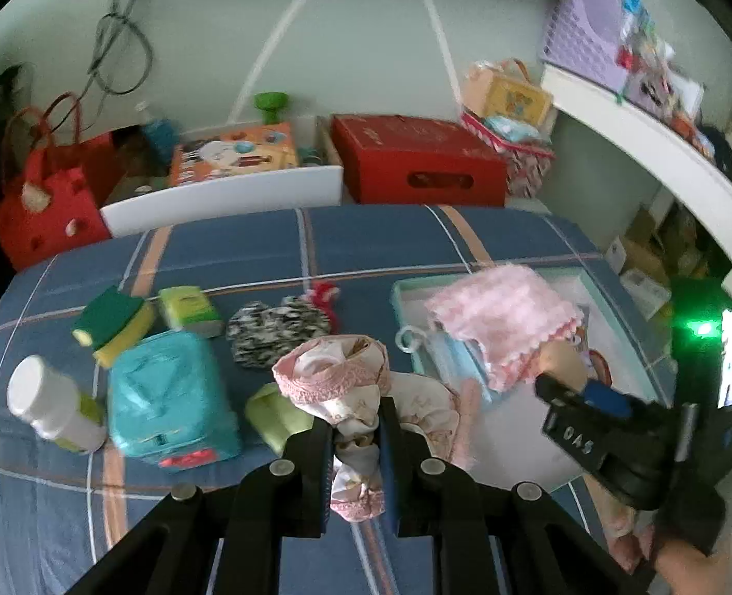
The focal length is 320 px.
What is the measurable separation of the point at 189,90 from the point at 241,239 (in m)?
0.471

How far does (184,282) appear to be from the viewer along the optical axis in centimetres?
32.2

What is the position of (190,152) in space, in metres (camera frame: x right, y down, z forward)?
(-0.322, -0.281, 0.488)

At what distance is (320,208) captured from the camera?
0.447 metres

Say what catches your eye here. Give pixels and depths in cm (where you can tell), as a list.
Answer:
- wipes pack (169,395): 15.8 cm
- patterned pouch (275,327): 24.6 cm
- bottle (50,405)
- bunched pink-and-cream lace-trimmed cloth (348,384)
- blue plaid bed (250,239): 38.2 cm

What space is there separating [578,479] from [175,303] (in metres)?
0.420

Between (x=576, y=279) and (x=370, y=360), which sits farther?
(x=576, y=279)

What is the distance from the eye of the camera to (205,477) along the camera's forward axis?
0.643 ft

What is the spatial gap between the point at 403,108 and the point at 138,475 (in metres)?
0.851

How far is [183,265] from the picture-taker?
0.341 metres

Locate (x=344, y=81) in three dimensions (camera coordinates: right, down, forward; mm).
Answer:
(-42, -500, 611)

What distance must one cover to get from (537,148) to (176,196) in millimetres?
770

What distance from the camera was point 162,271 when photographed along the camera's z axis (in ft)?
1.085

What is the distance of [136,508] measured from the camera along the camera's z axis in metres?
0.163

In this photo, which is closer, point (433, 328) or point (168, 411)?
point (168, 411)

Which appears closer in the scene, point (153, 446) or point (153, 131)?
point (153, 446)

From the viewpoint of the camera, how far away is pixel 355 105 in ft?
2.178

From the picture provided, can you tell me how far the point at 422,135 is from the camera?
604mm
